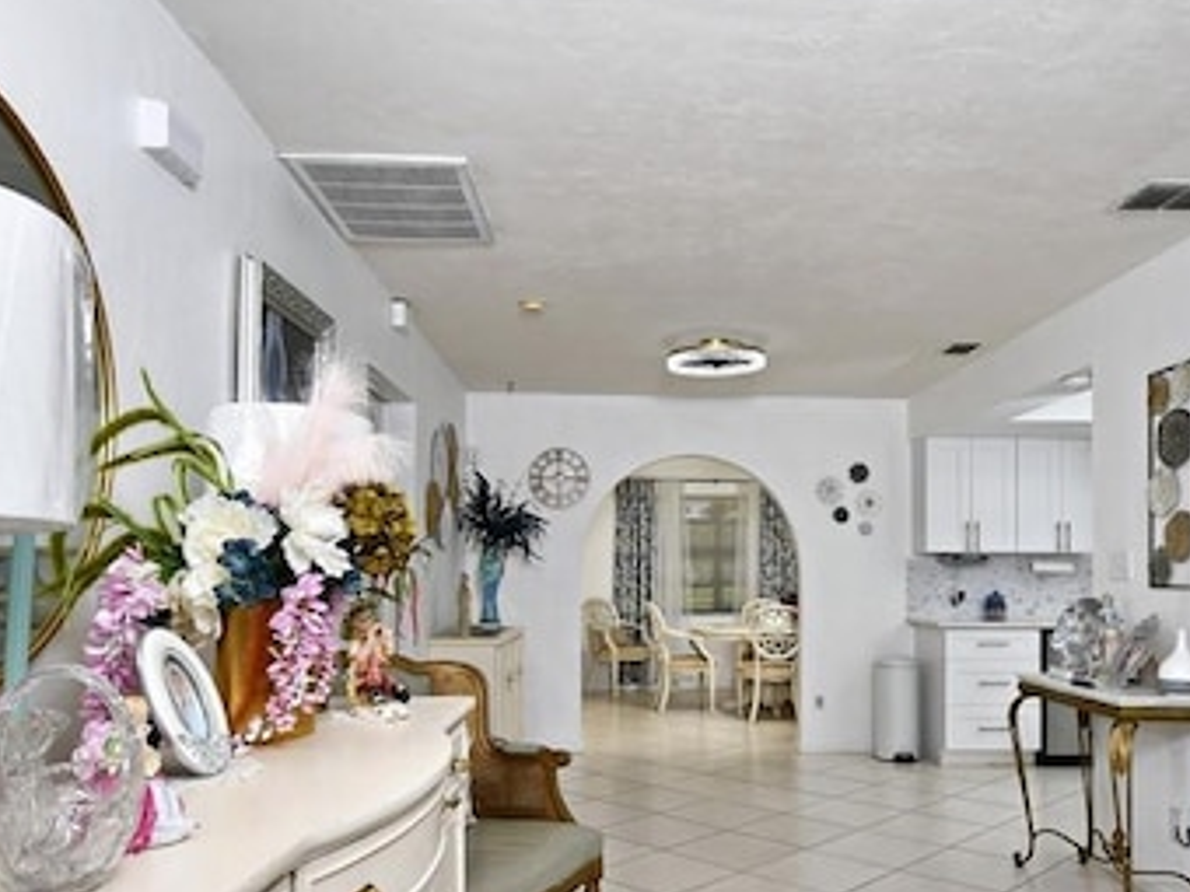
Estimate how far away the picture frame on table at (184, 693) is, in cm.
127.7
